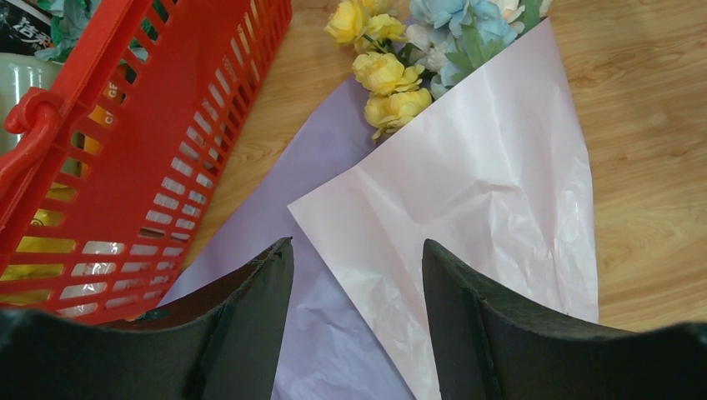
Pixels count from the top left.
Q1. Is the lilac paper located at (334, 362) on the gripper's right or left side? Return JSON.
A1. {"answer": "left"}

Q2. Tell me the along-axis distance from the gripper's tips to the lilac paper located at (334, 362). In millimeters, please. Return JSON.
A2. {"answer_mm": 15}

